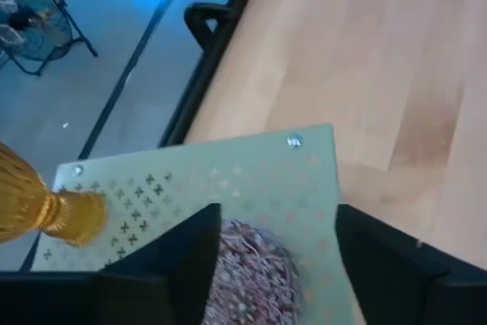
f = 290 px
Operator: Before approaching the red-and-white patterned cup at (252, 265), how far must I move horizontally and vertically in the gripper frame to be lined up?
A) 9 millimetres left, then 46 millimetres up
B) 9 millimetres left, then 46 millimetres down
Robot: B
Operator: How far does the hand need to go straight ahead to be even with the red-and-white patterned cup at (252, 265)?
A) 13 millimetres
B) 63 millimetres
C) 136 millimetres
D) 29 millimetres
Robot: D
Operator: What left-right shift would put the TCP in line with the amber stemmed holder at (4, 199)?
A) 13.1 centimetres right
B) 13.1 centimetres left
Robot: B
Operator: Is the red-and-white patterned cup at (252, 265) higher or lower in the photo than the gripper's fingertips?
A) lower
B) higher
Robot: A
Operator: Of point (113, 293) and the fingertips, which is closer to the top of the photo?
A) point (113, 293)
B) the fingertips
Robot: B
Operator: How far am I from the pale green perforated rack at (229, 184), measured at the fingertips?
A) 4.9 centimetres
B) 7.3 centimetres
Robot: B
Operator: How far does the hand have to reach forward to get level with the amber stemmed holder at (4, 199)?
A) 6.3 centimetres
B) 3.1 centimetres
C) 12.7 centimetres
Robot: B
